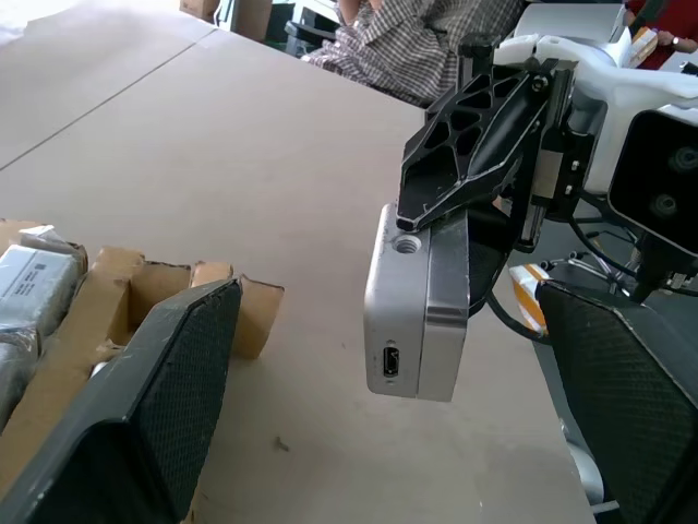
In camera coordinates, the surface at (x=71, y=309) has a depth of 17.4 centimeters.
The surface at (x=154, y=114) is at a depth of 38.1 centimeters.
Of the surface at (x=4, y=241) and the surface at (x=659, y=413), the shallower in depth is the surface at (x=659, y=413).
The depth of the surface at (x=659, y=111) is 12.7 centimeters.
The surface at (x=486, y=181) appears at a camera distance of 11.4 centimeters.
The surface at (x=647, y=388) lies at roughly 6.5 centimeters from the camera.
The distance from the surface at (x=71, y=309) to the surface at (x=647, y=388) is 19.3 centimeters.
